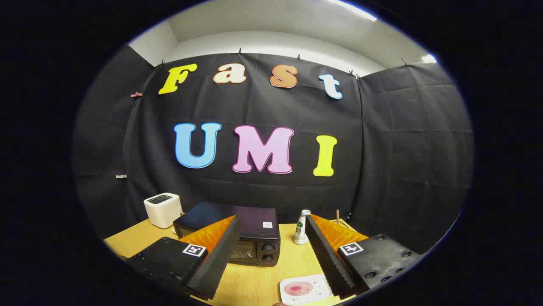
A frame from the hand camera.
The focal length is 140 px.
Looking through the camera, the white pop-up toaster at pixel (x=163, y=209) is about 17.3in away.
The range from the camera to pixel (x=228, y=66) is 30.6in.
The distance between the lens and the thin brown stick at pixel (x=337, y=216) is 21.9in.
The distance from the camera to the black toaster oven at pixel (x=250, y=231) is 13.2in.
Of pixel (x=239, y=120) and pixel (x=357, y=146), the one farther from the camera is pixel (x=357, y=146).
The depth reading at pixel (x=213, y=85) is 30.1in.
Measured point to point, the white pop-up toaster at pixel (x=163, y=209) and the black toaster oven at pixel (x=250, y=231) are 17.9in apart.
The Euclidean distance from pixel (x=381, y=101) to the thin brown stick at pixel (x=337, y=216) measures 41.0in.
